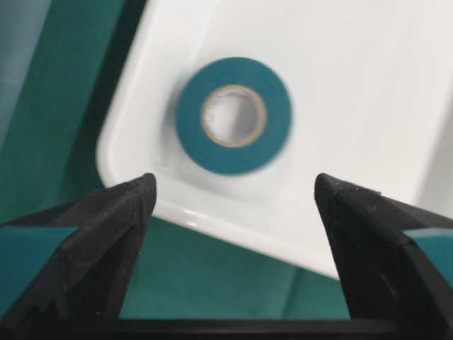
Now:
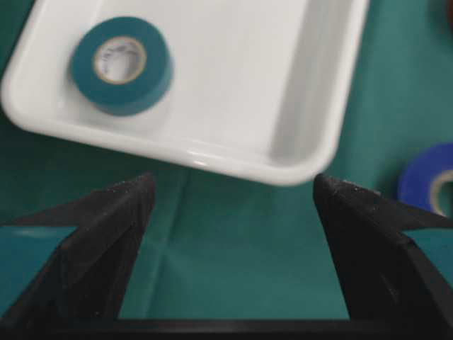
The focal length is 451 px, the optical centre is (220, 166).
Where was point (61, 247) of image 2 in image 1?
on the gripper
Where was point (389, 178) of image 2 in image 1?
out of view
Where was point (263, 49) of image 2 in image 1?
[404, 109]
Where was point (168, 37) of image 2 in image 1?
[287, 80]
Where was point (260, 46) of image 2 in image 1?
[401, 104]
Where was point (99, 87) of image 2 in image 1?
[208, 150]
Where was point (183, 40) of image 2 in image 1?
[305, 86]
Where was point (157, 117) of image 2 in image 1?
[269, 183]
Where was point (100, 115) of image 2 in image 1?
[203, 173]
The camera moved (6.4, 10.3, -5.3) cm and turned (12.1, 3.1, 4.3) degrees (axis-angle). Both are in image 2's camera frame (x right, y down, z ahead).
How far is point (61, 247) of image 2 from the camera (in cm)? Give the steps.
Same point in image 1: it moves with the camera, so can't triangulate
Depth ~ 9.4 cm
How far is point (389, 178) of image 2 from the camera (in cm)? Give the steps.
Same point in image 1: out of view, so can't triangulate
Depth ~ 29.9 cm
